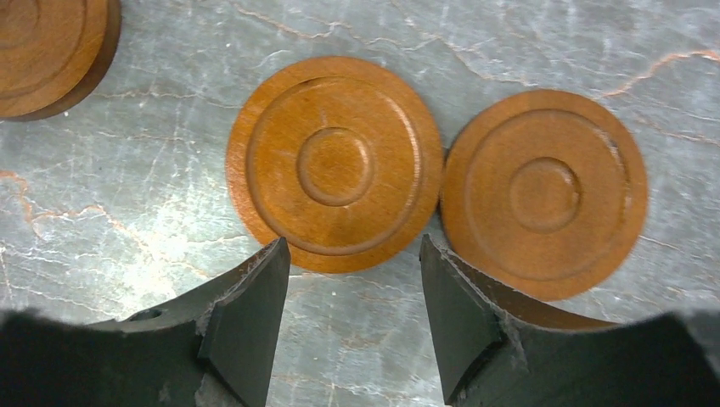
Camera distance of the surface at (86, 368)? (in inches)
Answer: About 1.7 in from the camera.
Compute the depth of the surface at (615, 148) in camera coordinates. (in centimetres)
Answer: I'd estimate 19.0 cm.
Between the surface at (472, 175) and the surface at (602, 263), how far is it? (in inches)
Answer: It comes to 3.3 in.
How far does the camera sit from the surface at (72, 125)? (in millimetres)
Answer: 191 mm.
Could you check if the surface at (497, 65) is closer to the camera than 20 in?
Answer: Yes
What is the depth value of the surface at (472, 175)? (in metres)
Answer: Maybe 0.189 m.
